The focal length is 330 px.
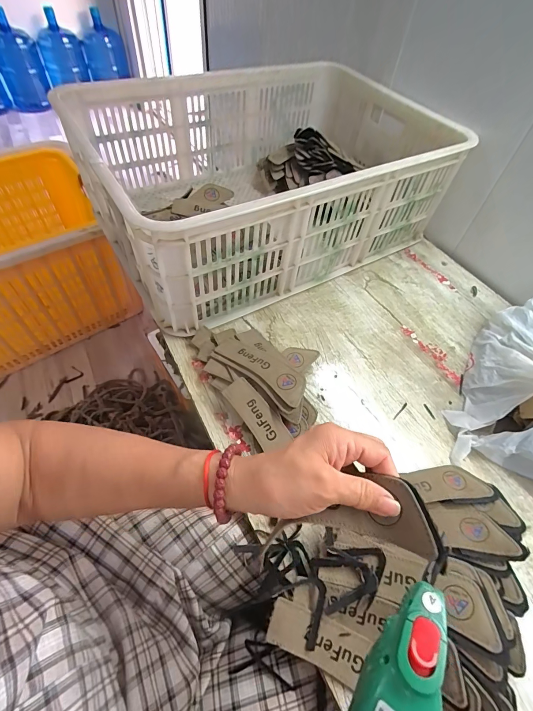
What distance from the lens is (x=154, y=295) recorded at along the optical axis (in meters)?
0.49

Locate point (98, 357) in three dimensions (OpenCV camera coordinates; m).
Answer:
(-0.601, 0.009, 1.183)

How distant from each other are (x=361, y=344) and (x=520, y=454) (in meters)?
0.25

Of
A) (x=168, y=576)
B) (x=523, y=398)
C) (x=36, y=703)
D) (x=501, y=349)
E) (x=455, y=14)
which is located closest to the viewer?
(x=36, y=703)

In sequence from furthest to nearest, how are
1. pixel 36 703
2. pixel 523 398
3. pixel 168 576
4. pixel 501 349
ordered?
pixel 501 349, pixel 523 398, pixel 168 576, pixel 36 703

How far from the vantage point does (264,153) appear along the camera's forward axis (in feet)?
2.84

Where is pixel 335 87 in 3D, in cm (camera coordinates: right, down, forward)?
(16.4, -63.3, 78.2)

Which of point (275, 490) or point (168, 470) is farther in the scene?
point (168, 470)

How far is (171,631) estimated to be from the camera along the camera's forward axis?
32.4cm

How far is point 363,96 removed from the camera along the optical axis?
0.73 m

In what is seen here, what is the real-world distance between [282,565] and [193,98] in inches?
32.98

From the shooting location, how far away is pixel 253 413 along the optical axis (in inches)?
16.71

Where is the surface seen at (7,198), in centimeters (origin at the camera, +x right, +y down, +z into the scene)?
(-98.0, -59.1, 124.8)

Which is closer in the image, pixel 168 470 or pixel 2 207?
pixel 168 470

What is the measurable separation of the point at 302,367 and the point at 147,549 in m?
0.29

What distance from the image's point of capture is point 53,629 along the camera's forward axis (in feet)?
0.64

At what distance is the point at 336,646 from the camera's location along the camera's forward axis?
305 mm

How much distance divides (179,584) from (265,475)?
223 mm

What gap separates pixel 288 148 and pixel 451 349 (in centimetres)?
59.9

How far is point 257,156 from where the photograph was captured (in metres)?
0.87

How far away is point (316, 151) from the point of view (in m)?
0.74

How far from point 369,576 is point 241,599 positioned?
151mm

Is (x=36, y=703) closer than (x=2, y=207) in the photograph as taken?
Yes
